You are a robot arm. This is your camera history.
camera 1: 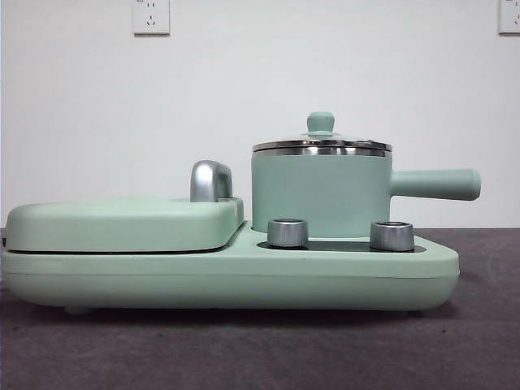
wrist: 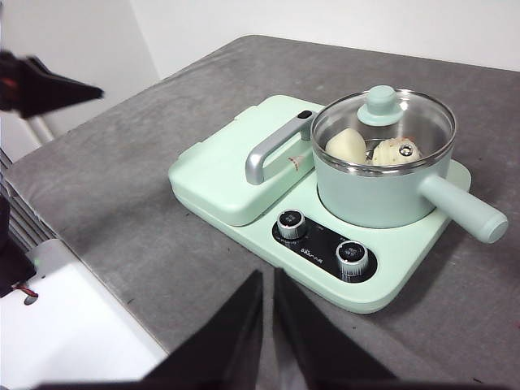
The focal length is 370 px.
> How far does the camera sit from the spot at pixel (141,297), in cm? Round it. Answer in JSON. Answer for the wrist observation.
{"result_cm": 48}
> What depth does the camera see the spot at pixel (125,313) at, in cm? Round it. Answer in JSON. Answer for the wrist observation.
{"result_cm": 47}
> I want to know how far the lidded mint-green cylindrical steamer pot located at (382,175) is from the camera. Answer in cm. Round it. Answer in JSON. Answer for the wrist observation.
{"result_cm": 37}
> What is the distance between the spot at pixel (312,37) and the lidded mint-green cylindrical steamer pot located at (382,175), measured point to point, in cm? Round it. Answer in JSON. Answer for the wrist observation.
{"result_cm": 74}
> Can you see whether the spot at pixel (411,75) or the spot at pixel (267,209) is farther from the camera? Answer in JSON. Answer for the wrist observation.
{"result": "spot at pixel (411,75)"}
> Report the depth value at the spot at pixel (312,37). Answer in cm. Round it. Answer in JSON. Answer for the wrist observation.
{"result_cm": 99}
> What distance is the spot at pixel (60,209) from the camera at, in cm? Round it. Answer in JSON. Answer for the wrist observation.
{"result_cm": 65}
